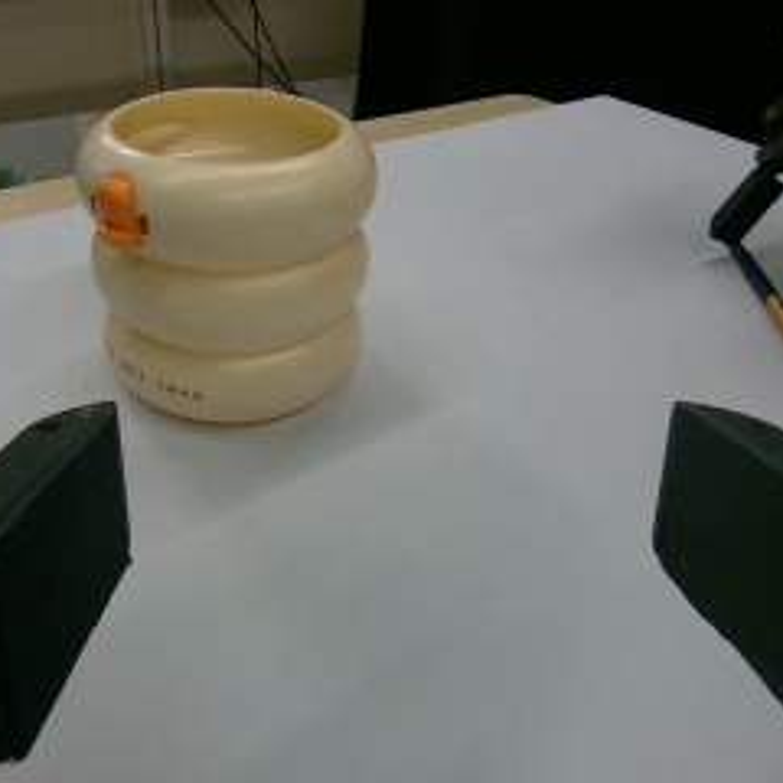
Suppose the frame gets spun around a half turn. Would the cream ringed cup near (223,249) then be to the right or left of the brush near (774,311)? Answer in JSON. -> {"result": "right"}
A robot reported the cream ringed cup near (223,249) as the more distant object compared with the brush near (774,311). Was that report accurate? Answer in JSON. -> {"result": "no"}
If the camera were focused on the cream ringed cup near (223,249), would switching to the brush near (774,311) mean focusing farther away? Answer in JSON. -> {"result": "yes"}
Scanning the photo from right to left, which object comes up first: the brush near (774,311) or the cream ringed cup near (223,249)? Answer in JSON. -> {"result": "the brush"}
